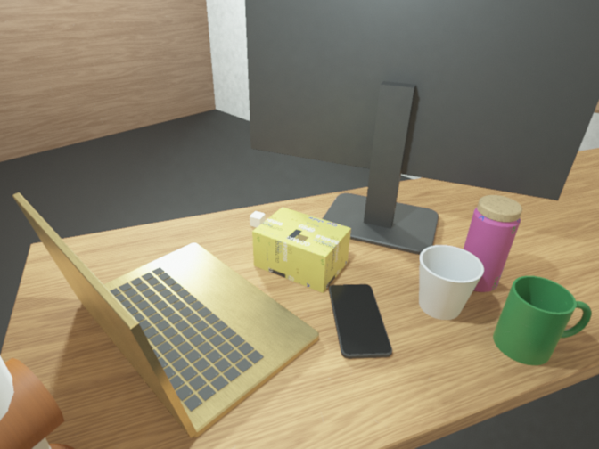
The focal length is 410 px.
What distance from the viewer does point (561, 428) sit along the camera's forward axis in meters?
1.435

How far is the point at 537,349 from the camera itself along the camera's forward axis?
535mm

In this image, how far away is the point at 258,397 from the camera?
0.498 m

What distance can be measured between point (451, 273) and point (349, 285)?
158 millimetres

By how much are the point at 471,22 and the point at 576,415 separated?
1.490 m

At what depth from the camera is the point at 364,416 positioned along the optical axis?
482 millimetres

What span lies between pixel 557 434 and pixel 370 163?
1.279m

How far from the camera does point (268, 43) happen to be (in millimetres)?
745

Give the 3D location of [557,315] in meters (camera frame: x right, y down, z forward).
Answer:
(0.311, 0.110, 0.503)

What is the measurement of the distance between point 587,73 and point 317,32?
0.412 metres

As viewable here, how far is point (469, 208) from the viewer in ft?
2.971

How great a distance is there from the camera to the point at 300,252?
2.113ft

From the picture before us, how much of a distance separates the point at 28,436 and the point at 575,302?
1.943 feet

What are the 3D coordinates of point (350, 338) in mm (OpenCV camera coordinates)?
(70, 158, 571)

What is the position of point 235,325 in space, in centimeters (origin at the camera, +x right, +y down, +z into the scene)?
(-9.1, 14.3, 58.1)

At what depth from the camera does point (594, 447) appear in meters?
1.382

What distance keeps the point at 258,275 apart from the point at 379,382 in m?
0.268

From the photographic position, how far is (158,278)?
664 millimetres
